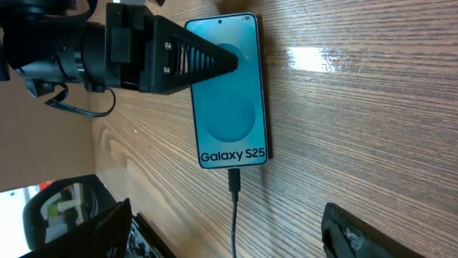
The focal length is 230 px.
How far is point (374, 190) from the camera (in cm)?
16.6
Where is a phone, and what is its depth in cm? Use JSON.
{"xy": [227, 96], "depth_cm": 22.7}
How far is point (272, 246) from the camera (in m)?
0.245
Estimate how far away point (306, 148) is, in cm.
20.2
